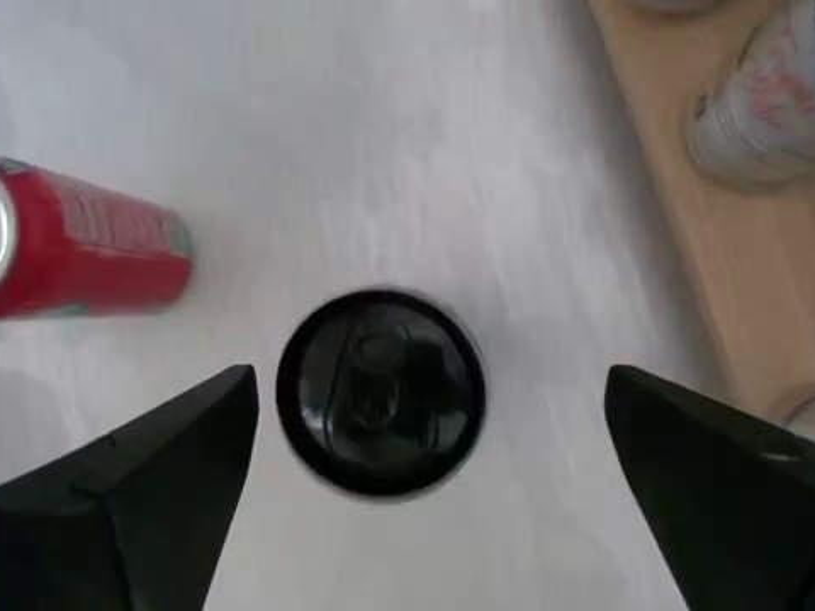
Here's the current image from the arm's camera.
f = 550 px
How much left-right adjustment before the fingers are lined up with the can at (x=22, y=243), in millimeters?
left 141

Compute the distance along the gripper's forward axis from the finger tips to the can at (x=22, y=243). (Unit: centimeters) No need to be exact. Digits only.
10

